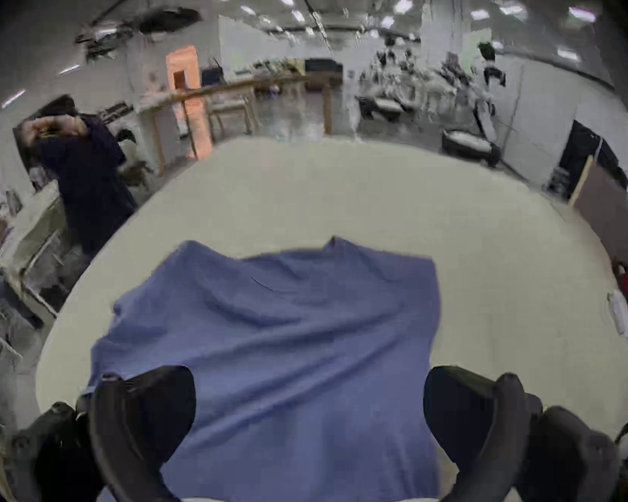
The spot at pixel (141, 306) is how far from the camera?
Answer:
The depth is 9.5 inches.
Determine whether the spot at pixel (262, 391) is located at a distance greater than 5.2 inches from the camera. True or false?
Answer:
True.
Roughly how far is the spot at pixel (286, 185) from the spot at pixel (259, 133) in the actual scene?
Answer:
Looks like 94.6 inches.
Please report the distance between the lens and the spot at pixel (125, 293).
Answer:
Depth: 10.8 inches.
